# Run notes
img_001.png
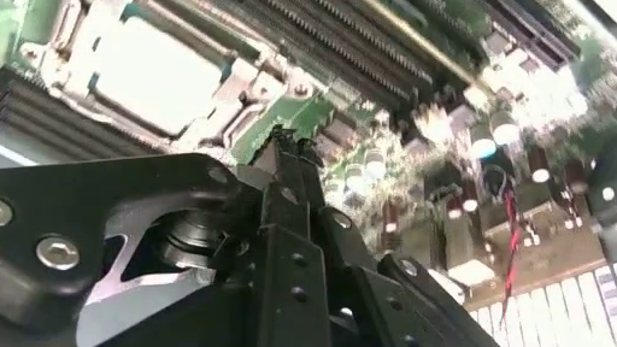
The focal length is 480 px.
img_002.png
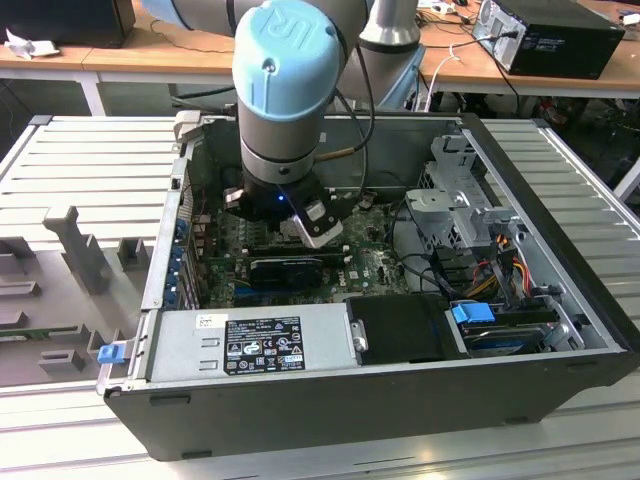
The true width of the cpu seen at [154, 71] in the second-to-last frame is 1.6 inches.
